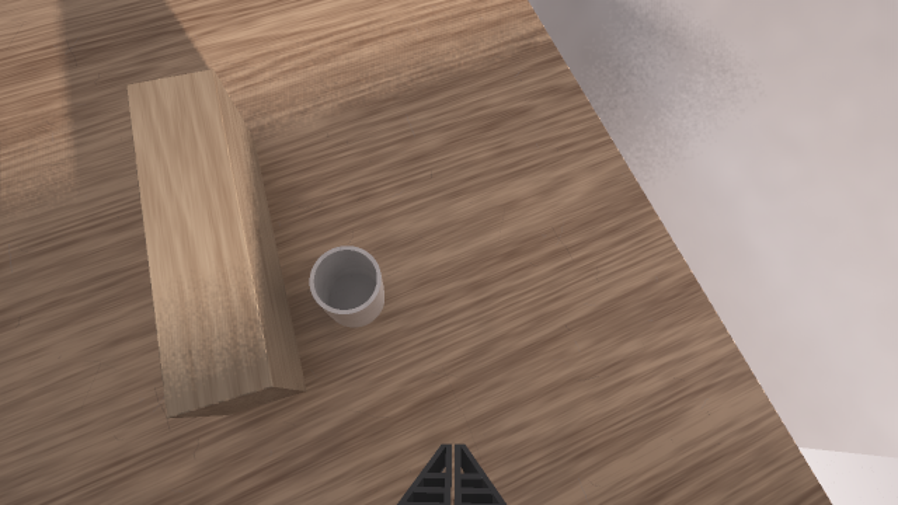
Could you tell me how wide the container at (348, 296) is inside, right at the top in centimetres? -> Approx. 4.8 centimetres.
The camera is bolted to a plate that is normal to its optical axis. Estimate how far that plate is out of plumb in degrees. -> Approx. 71°.
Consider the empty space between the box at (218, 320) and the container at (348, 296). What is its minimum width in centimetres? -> Approx. 3.1 centimetres.
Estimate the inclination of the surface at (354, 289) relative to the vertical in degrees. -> Approx. 90°.
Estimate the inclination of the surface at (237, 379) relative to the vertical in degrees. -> Approx. 90°.
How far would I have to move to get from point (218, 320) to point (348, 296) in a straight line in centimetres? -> Approx. 12.8 centimetres.
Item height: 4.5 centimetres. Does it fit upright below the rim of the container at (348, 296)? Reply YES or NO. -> YES.
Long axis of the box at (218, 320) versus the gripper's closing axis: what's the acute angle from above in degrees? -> Approx. 72°.
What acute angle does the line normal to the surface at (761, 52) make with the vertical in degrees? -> Approx. 90°.
